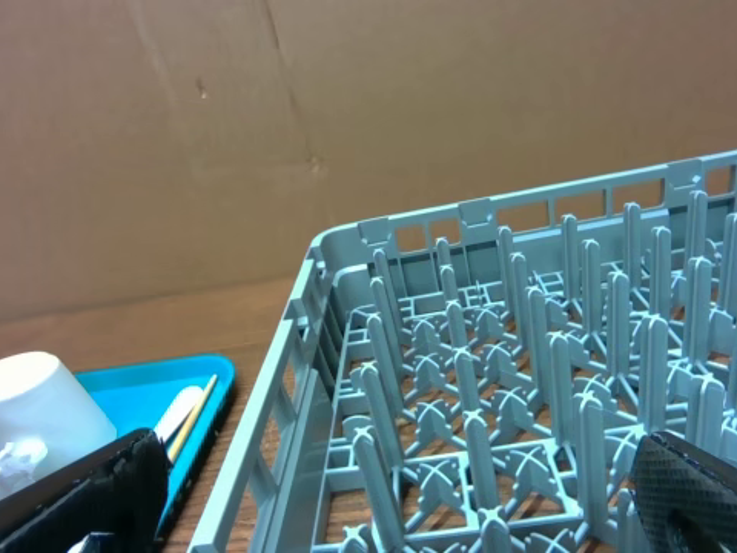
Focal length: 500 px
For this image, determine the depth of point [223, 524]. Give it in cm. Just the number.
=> 19.7
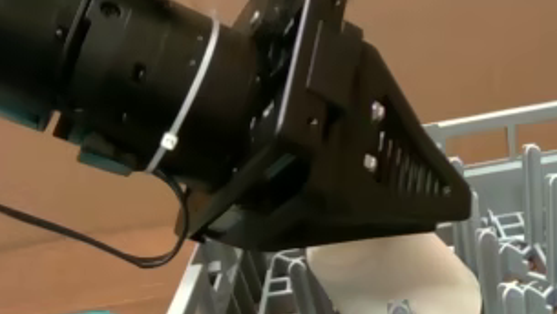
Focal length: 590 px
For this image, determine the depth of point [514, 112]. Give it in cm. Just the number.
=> 43.3
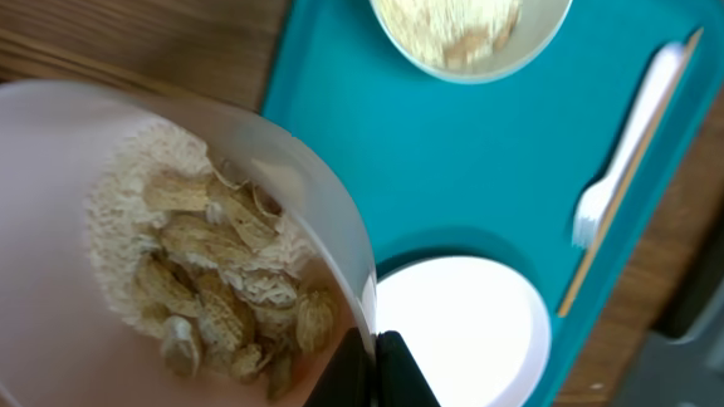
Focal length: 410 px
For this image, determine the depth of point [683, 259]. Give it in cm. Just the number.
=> 35.5
